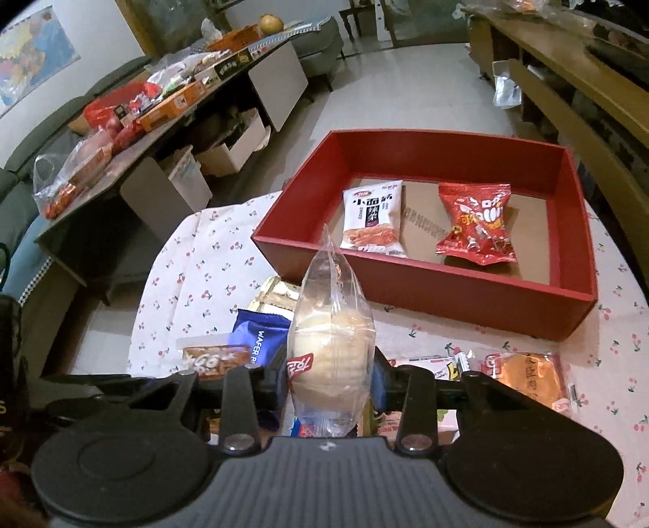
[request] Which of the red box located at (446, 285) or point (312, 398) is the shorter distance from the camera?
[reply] Point (312, 398) is the nearer one.
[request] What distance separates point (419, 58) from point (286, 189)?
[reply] They're about 194.4 cm apart.
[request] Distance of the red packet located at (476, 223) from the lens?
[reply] I'd say 25.2 cm.
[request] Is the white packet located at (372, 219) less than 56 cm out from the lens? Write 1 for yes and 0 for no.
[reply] 1
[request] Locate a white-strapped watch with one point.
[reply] I don't see a white-strapped watch.
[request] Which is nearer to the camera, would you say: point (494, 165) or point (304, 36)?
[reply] Point (494, 165), by the look of it.
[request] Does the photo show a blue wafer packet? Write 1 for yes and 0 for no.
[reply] 1
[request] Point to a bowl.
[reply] I don't see a bowl.
